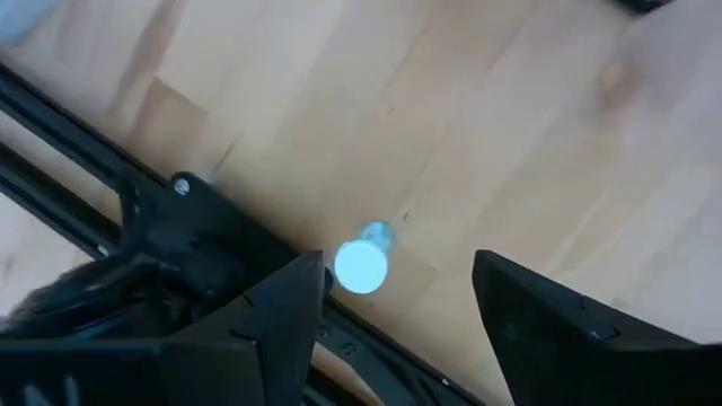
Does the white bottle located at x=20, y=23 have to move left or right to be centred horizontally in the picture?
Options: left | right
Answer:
right
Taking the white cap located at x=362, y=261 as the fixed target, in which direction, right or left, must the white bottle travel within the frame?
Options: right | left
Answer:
right
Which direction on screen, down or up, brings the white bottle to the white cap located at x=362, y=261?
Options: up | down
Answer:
down
